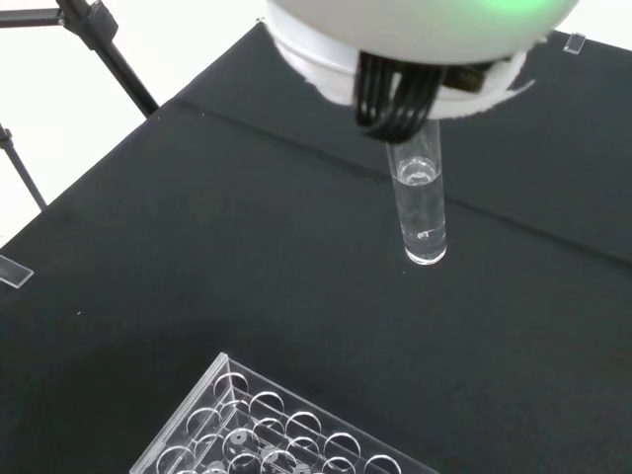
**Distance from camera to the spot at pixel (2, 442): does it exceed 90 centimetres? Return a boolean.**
false

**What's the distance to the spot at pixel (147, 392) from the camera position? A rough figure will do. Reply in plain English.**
Its depth is about 42 centimetres.

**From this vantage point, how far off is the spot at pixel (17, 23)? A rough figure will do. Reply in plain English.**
Looks like 69 centimetres.

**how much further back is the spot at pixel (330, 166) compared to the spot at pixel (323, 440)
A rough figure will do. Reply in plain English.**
18 centimetres farther.

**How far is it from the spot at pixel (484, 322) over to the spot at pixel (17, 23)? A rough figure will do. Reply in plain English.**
Just about 60 centimetres.

